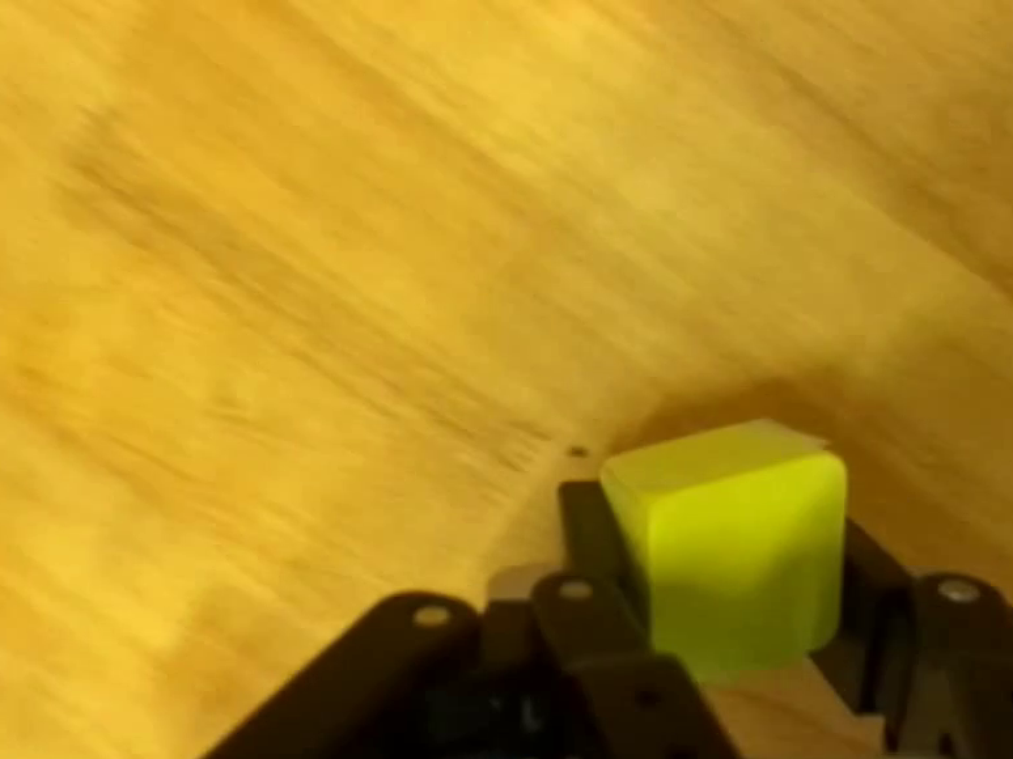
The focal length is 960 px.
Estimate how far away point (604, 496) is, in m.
0.16
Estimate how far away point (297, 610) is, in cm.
23.5
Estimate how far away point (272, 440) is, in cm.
22.8
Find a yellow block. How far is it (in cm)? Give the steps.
Location: (724, 495)
Endpoints: (638, 574), (843, 522)
Size in pixels = sqrt((843 - 638)**2 + (574 - 522)**2) = 211 px
Actual size ~ 3.3 cm
Distance from the camera = focal length * actual size / size in pixels = 960 * 3.3 / 211 = 15.0 cm
